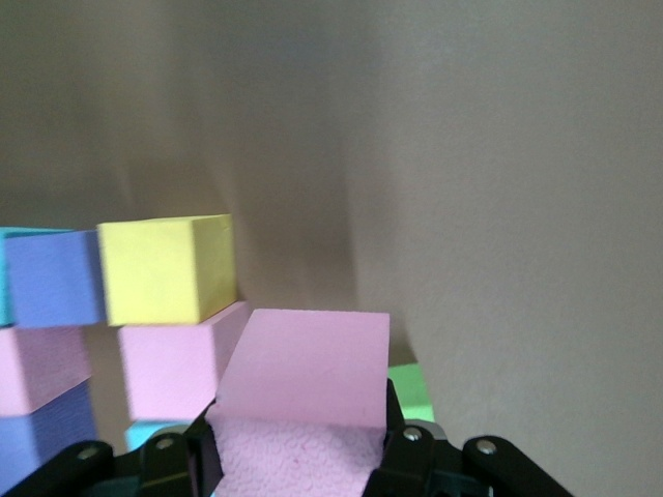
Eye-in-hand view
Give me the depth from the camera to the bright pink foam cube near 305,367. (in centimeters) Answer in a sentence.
The bright pink foam cube near 305,367 is at a depth of 14.0 cm.
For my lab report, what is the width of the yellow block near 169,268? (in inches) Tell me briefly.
In reality, the yellow block near 169,268 is 3.2 in wide.
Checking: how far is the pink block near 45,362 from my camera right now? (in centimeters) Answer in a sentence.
The camera is separated from the pink block near 45,362 by 28.3 cm.
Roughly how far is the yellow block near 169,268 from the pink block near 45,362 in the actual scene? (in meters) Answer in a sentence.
Going straight from the yellow block near 169,268 to the pink block near 45,362 covers 0.137 m.
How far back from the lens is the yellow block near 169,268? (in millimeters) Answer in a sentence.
From the lens, the yellow block near 169,268 is about 237 mm away.
